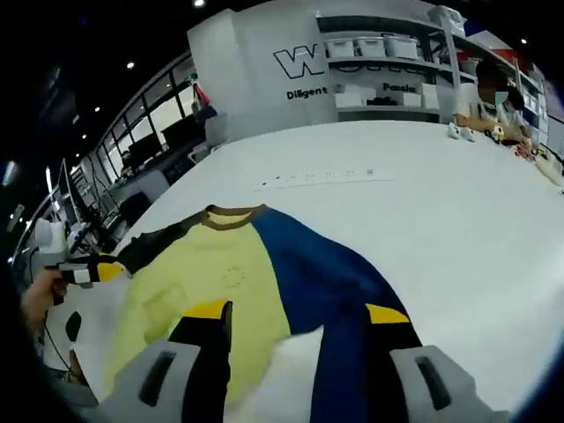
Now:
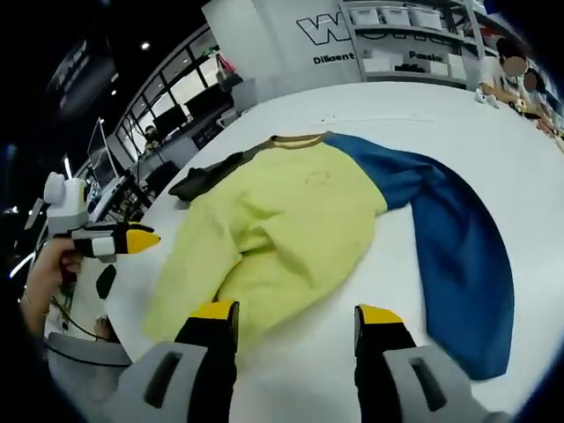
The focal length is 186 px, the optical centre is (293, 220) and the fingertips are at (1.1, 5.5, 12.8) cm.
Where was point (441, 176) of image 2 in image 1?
[367, 292]
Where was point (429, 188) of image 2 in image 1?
[349, 308]
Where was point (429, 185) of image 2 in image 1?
[350, 304]
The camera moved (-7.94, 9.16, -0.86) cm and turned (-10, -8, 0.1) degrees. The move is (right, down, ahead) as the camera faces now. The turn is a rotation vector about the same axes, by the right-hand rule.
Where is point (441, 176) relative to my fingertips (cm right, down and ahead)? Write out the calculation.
Match in image 1: (367, 292)
Lens distortion: too large to triangulate
Depth ≈ 16.2 cm
Right of the camera ≈ 17.3 cm
Down from the camera ≈ -5.2 cm
Offset = (right, down, depth) - fingertips = (17.3, -5.2, 16.2) - (1.1, 5.5, 12.8) = (16.2, -10.7, 3.4) cm
Between the fingers? no
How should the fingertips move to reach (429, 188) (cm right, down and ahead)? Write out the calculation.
Match in image 1: (349, 308)
Lens distortion: too large to triangulate
Depth ≈ 16.5 cm
Right of the camera ≈ 15.3 cm
Down from the camera ≈ -3.7 cm
Offset = (right, down, depth) - fingertips = (15.3, -3.7, 16.5) - (1.1, 5.5, 12.8) = (14.2, -9.2, 3.7) cm
Between the fingers? no
